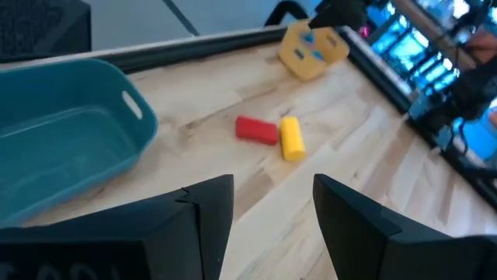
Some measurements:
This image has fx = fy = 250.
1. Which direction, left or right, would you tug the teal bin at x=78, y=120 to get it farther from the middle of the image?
Left
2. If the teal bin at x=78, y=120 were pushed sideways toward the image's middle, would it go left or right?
Right
